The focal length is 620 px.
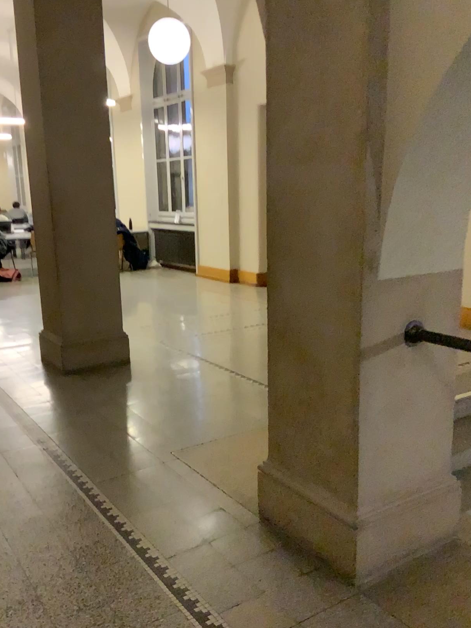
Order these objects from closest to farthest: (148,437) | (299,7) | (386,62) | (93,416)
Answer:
(386,62) < (299,7) < (148,437) < (93,416)

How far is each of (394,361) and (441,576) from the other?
2.78 feet

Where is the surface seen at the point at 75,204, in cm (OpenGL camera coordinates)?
(-128, 87, -493)

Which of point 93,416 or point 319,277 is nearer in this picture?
point 319,277

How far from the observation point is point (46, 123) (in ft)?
15.6

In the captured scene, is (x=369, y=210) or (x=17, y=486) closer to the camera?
(x=369, y=210)

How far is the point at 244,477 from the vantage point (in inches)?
126

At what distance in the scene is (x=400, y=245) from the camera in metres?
2.20

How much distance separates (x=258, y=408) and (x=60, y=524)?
180 centimetres

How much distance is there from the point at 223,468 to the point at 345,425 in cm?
115

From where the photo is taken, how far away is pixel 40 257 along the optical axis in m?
4.92

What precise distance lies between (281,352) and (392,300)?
0.52 m

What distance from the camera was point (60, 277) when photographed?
4.96 metres

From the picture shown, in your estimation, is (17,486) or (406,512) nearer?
(406,512)

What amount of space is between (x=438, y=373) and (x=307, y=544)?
864 mm

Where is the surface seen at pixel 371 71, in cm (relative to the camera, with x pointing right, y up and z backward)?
(44, 79, -203)

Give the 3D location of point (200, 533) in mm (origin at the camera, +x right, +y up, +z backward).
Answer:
(-153, -955, -2668)

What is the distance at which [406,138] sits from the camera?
198 centimetres

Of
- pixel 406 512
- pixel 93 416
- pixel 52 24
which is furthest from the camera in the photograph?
pixel 52 24

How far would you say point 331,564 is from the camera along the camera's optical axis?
2388 millimetres

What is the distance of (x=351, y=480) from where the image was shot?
91.7 inches

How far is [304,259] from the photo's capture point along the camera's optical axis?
2332 mm

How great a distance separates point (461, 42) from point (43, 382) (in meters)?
4.01
